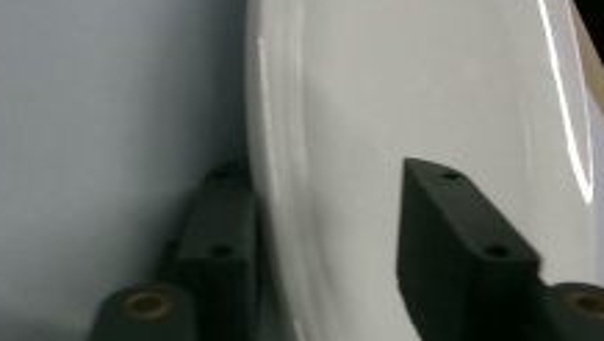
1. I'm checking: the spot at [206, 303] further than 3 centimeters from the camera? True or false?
true
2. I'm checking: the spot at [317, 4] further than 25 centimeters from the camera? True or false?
false
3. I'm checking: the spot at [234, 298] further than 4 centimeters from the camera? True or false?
true
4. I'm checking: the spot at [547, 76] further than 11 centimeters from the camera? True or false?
true
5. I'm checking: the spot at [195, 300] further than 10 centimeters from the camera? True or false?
false
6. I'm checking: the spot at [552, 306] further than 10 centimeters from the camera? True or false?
false
